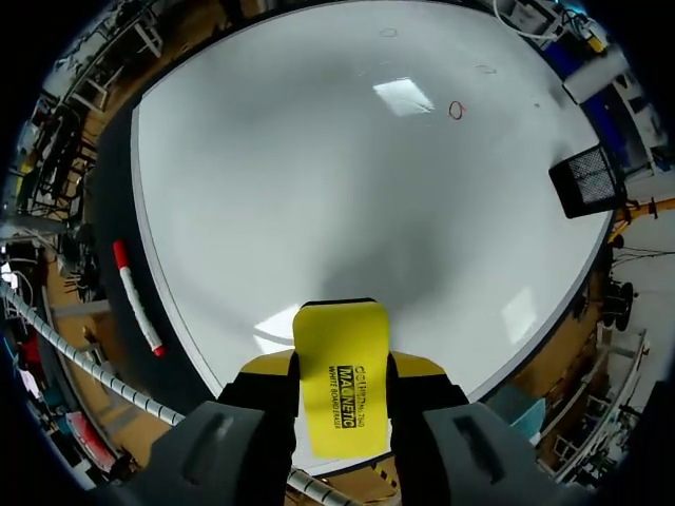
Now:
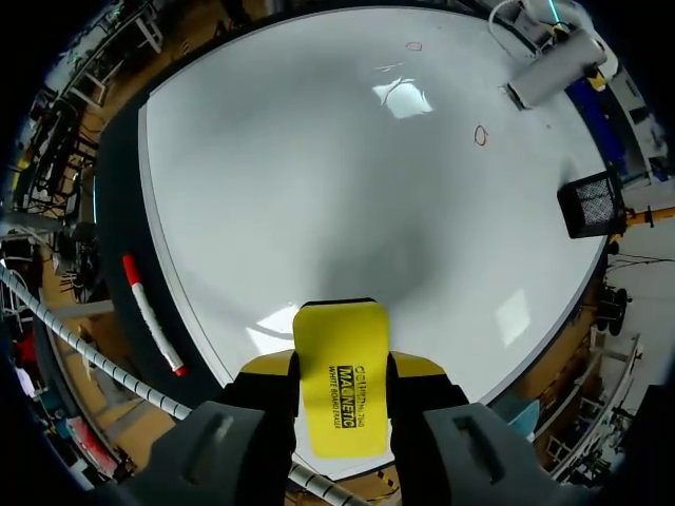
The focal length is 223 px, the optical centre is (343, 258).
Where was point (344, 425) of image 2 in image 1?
moved
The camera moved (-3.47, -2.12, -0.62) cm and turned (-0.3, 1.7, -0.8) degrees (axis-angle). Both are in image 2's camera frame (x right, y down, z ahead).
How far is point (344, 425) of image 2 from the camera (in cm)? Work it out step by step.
Same point in image 1: it moved, so can't triangulate
Depth by eye: about 8.8 cm
